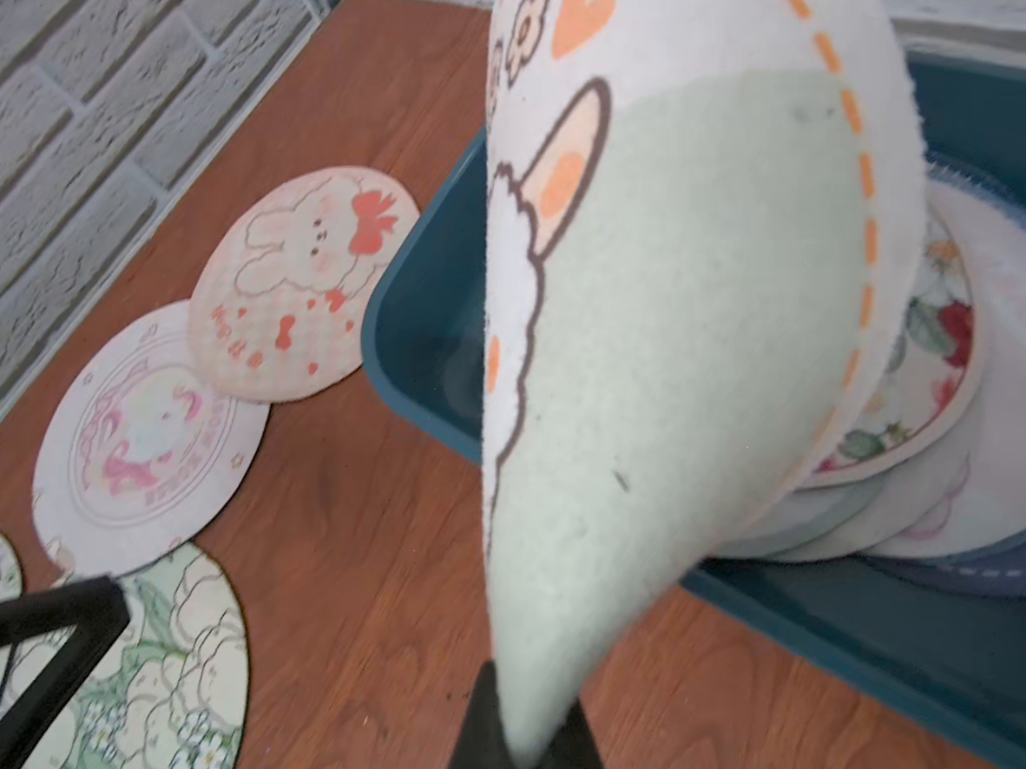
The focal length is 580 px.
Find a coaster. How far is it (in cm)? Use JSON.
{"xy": [147, 449], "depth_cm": 36.8}
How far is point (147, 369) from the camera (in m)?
0.395
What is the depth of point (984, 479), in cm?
24.7
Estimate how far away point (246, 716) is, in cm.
28.8
